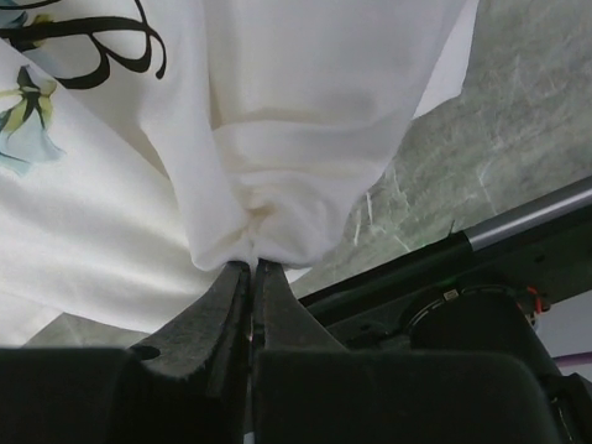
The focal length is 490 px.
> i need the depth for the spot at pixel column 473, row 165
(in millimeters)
223 mm
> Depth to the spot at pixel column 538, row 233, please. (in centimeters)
26.2 cm
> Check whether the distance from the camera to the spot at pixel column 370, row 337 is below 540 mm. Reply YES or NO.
YES
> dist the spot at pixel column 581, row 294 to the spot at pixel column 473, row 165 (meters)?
0.154 m
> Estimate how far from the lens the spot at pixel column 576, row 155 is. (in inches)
9.1 in
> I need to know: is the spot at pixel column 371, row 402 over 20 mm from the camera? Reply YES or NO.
YES
